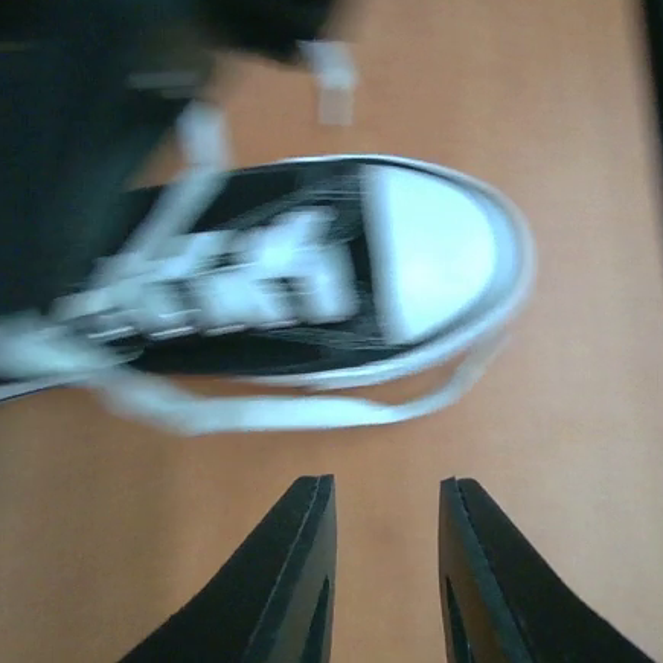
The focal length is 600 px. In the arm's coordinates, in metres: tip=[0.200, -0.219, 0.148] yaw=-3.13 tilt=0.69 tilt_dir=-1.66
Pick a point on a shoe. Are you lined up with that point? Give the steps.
Shoe: pixel (345, 270)
Spot straight below the gripper: (357, 478)
Error right in the picture ≈ -0.007 m
Error up in the picture ≈ 0.069 m
Picture right, in the arm's axes = (cos(yaw), sin(yaw)) = (cos(-3.13), sin(-3.13)) = (-1.000, -0.012)
Picture up, in the arm's axes = (-sin(yaw), cos(yaw)) = (0.012, -1.000)
Move = error right × picture right + error up × picture up = -0.007 × (-1.000, -0.012) + 0.069 × (0.012, -1.000) = (0.008, -0.069) m
Target = tip + move = (0.200, -0.219) + (0.008, -0.069) = (0.208, -0.288) m
Length of the move = √(0.008² + (-0.069)²) = 0.069 m
Lined up (within 0.02 m)? 0.069 ≥ 0.02, so no
